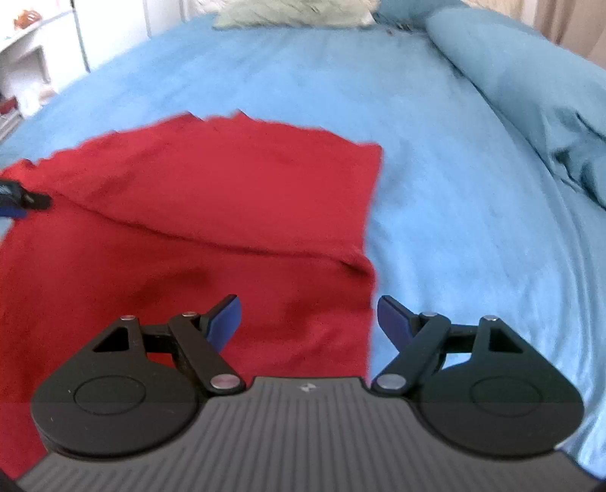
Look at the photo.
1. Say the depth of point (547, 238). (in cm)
The depth is 22.7 cm.
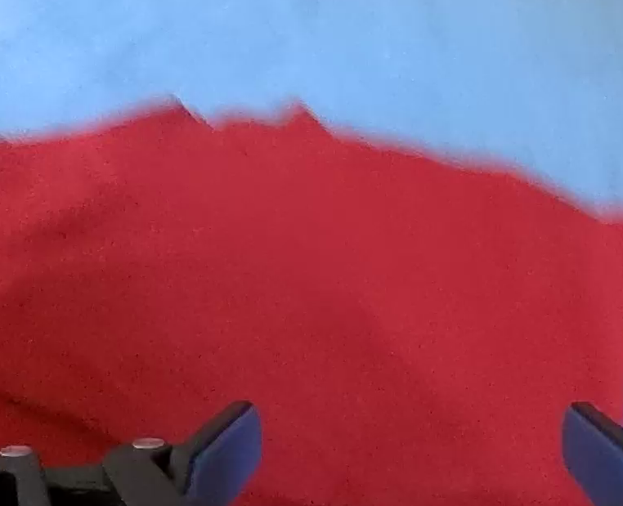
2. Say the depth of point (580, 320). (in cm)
The depth is 21.8 cm.
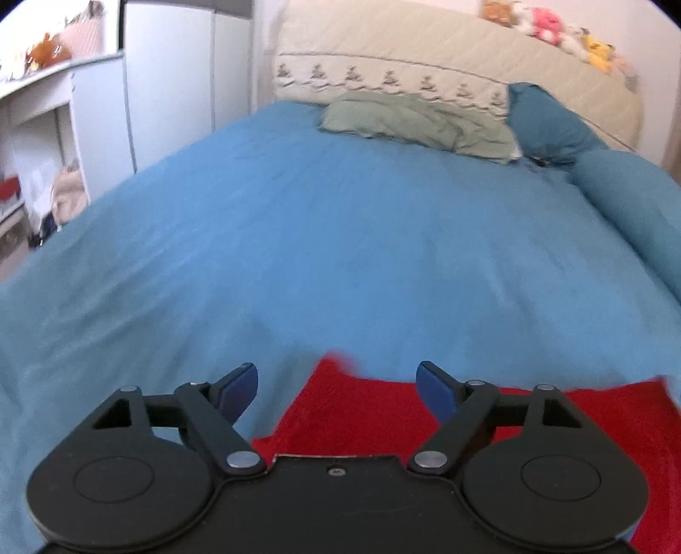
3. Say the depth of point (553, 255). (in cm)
The depth is 44.0 cm.
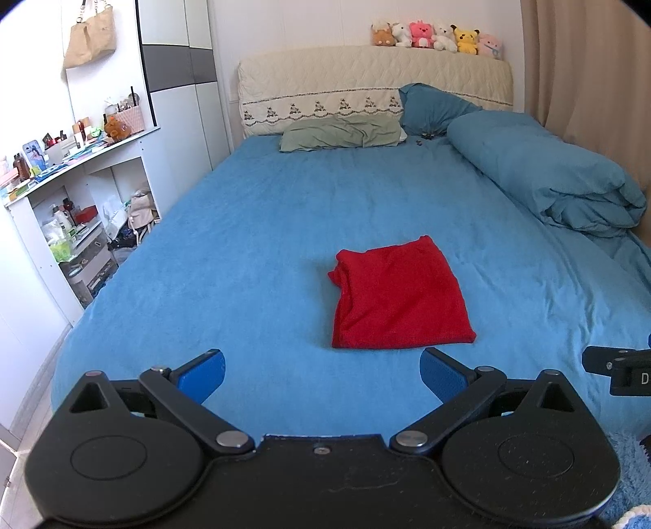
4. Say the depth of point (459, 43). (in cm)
The depth is 136.3 cm.
